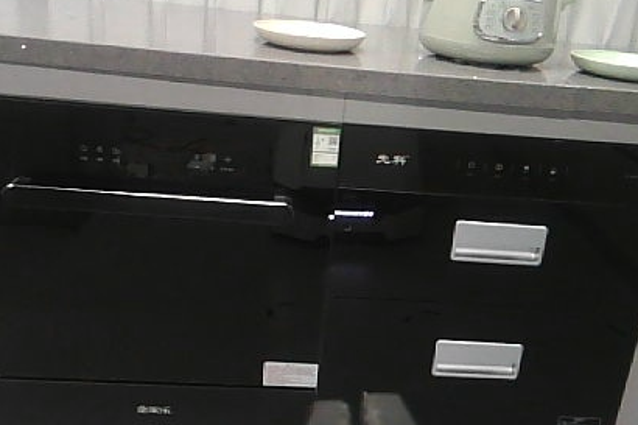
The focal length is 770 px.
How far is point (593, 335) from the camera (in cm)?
143.1
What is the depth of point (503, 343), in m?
1.42
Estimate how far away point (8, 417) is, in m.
1.40
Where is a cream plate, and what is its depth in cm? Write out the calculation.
Location: (326, 38)
Edges: (258, 33), (362, 38)
Span in the image = sqrt((362 - 258)**2 + (38 - 33)**2) = 104 px
True span ~ 17.4 cm
Depth = focal length * true span / span in the image = 770 * 17.4 / 104 = 128.8 cm
